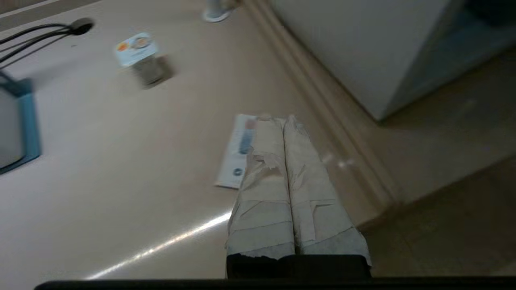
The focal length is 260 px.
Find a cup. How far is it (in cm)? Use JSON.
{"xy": [139, 56], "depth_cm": 42.6}
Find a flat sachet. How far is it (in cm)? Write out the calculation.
Location: (238, 153)
Edge pixels: (226, 187), (249, 114)
Apparent size = sqrt((249 - 226)**2 + (187 - 114)**2) = 77 px
Actual size ~ 12.1 cm
Distance from the camera = focal length * actual size / apparent size = 260 * 12.1 / 77 = 40.9 cm
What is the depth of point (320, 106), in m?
0.390
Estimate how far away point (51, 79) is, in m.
0.499
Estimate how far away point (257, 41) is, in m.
0.499
